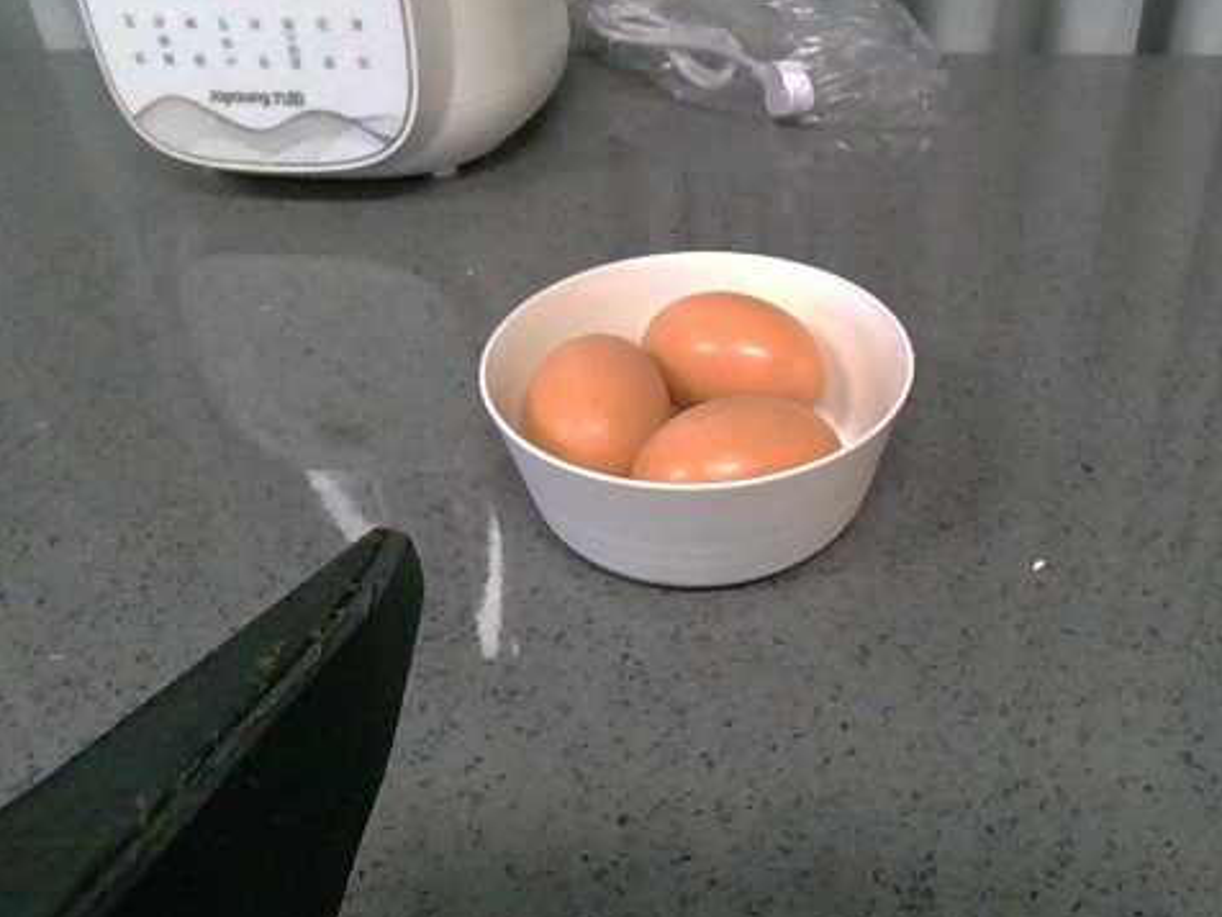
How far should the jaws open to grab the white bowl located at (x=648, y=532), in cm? 10.5 cm
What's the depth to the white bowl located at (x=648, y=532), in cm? 24.3 cm
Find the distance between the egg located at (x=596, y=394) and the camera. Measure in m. 0.271 m
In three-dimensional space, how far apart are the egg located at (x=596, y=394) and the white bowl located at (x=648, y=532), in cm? 4.5 cm
